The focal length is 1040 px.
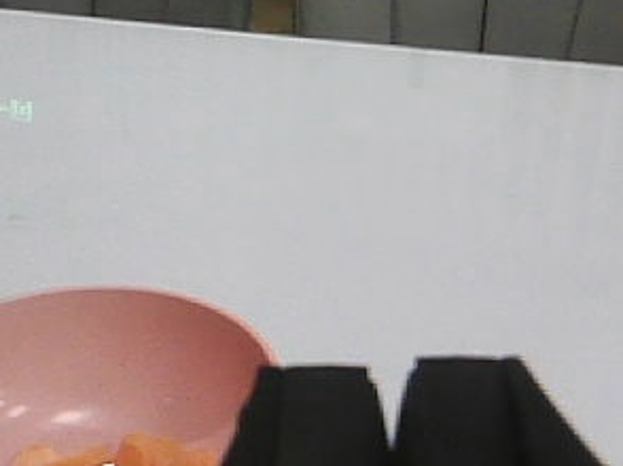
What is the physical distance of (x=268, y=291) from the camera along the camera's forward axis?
53.4 centimetres

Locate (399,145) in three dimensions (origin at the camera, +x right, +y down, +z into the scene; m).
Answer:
(0.061, -0.061, 0.719)

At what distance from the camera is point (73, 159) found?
671 millimetres

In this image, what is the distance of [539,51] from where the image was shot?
132.0 centimetres

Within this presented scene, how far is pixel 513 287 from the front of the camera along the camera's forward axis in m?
0.549

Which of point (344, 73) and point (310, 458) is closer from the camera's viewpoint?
point (310, 458)

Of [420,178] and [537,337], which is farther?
[420,178]

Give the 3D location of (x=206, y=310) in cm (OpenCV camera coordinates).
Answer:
(-4.1, 3.0, 41.4)

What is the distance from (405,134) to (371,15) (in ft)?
2.000

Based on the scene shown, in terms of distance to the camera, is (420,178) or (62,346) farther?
(420,178)

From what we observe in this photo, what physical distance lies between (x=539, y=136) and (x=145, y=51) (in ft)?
1.115

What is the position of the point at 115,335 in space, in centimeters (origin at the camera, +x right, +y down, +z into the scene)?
(-7.7, 4.0, 42.2)

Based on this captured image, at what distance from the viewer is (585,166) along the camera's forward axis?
0.701 metres

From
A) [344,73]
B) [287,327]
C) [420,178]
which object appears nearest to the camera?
[287,327]

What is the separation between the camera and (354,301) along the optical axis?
0.529 meters

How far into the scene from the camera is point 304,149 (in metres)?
0.703

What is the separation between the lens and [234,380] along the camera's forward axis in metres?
0.406

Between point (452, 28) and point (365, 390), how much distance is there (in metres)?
1.284

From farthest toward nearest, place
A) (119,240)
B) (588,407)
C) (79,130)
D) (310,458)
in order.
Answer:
(79,130) > (119,240) > (588,407) > (310,458)

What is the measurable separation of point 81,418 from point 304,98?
422 mm

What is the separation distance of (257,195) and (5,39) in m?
0.362

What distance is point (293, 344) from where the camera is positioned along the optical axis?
491 mm
